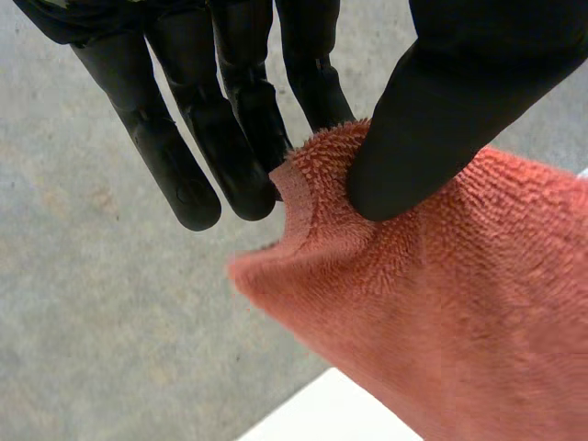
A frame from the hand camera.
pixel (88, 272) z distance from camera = 51.0cm
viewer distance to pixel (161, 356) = 52.8cm
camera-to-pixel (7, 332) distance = 48.1cm
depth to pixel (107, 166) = 52.5cm
